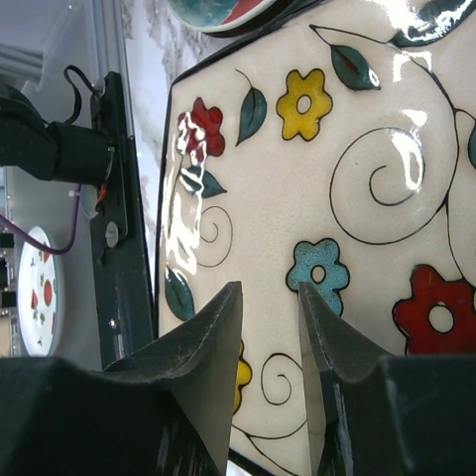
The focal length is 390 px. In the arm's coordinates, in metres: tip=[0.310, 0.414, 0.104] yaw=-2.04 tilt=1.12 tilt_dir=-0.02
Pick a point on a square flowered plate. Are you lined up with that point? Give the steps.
Square flowered plate: pixel (376, 151)
Spot straight below the gripper: (321, 288)
Offset right in the picture: about 0.031 m
Offset up in the picture: about 0.055 m
Picture right, in the arm's axes = (cos(yaw), sin(yaw)) = (cos(-2.04), sin(-2.04)) = (-0.452, -0.892)
Picture up, in the arm's axes = (-sin(yaw), cos(yaw)) = (0.892, -0.452)
Move = offset right * picture right + offset up * picture up = 0.031 * (-0.452, -0.892) + 0.055 * (0.892, -0.452) = (0.035, -0.053) m
Target = tip + move = (0.310, 0.414) + (0.035, -0.053) = (0.345, 0.361) m
Distance to move = sqrt(0.035^2 + (-0.053)^2) = 0.064 m
Lined up (within 0.02 m)? 0.064 >= 0.02, so no
